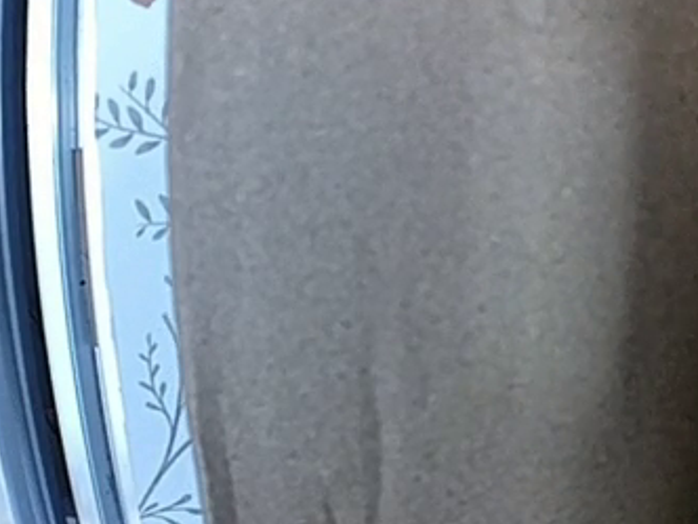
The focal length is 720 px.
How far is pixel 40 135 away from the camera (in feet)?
0.582

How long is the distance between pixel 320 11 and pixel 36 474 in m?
0.192

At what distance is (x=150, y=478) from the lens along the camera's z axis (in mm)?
188

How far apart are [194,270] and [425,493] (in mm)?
26

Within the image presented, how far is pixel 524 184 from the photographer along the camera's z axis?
4.9cm

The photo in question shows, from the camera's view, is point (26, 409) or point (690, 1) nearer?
point (690, 1)

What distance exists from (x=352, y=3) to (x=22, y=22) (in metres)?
0.156

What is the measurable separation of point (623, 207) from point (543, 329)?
1.1 cm

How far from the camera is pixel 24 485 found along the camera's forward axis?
198 mm

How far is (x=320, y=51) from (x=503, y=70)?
1.4 cm

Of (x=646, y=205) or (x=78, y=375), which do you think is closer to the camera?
(x=646, y=205)

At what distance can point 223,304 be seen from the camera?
56mm

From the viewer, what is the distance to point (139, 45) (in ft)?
0.544

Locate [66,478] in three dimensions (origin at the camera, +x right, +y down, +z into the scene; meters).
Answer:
(-0.086, 0.063, 0.198)

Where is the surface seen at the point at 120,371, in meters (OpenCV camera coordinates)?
(-0.061, 0.028, 0.183)

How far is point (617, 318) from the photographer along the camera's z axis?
0.164 feet

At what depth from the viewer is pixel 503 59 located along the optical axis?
0.159 ft

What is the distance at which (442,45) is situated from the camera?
0.050 metres

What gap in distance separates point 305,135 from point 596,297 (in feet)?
0.080

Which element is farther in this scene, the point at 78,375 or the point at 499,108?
the point at 78,375

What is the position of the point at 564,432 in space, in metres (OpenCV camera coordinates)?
(0.016, 0.013, 0.052)
